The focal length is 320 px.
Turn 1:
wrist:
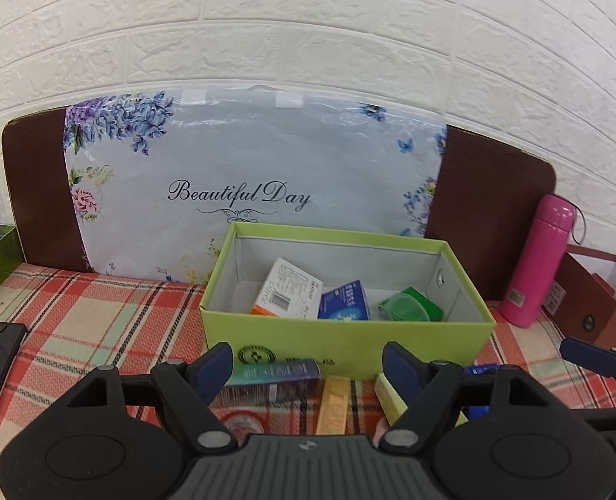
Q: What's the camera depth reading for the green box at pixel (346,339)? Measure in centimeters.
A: 26.7 cm
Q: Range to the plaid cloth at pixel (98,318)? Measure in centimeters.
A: 33.0 cm
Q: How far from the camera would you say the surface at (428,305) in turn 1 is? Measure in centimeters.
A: 38.3 cm
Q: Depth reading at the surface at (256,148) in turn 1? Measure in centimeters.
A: 34.1 cm
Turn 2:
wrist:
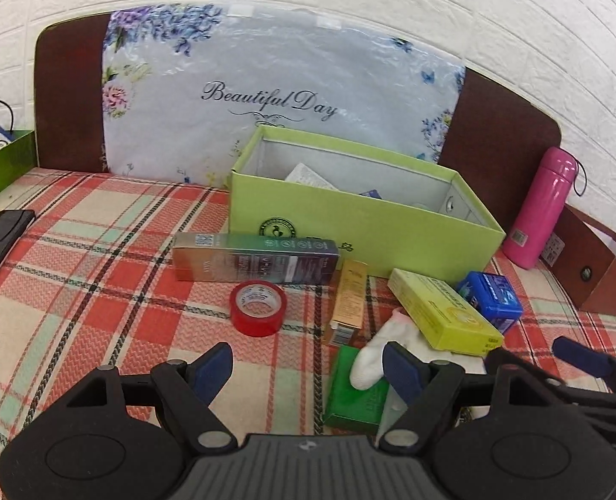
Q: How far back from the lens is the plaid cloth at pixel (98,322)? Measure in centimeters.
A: 21.3 cm
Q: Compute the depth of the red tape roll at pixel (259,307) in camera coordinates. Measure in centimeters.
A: 24.5 cm
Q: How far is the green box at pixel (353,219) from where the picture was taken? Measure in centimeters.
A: 28.6 cm
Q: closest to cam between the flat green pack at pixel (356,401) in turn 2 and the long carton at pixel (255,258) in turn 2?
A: the flat green pack
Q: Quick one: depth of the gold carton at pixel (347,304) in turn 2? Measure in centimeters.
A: 24.7 cm
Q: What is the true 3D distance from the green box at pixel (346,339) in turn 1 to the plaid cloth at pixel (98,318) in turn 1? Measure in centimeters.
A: 30.4 cm
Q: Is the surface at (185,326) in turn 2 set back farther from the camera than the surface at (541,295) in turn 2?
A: no
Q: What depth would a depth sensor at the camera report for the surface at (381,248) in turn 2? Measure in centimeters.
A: 30.5 cm
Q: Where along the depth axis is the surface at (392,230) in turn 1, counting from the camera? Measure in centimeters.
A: 39.6 cm
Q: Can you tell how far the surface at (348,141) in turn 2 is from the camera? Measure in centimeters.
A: 39.4 cm
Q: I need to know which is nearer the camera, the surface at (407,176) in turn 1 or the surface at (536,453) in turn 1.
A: the surface at (536,453) in turn 1
